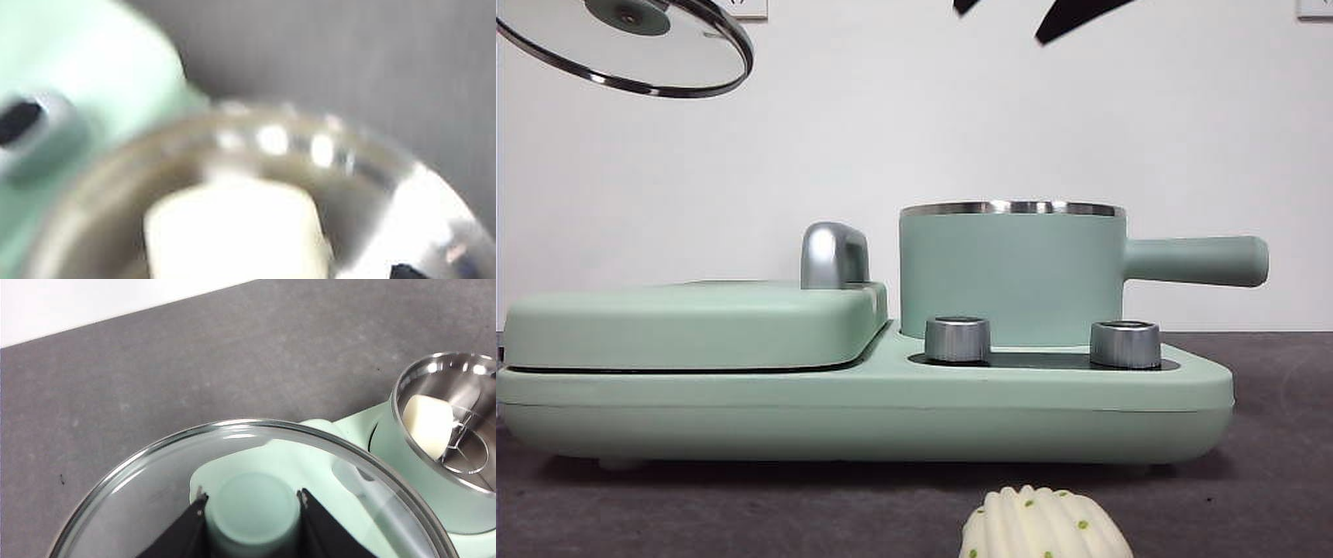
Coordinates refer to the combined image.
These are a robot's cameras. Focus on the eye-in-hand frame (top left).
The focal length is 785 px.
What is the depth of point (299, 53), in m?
0.450
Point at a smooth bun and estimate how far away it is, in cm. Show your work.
Location: (238, 243)
Edge pixels: (148, 251), (324, 238)
Size in the image = √((324 − 148)² + (251 − 238)²) = 176 px
Physical size ≈ 6.1 cm
Distance from the camera = focal length × physical size / size in the image = 785 × 6.1 / 176 = 27.2 cm
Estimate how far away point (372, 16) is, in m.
0.464
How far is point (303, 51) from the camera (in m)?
0.451
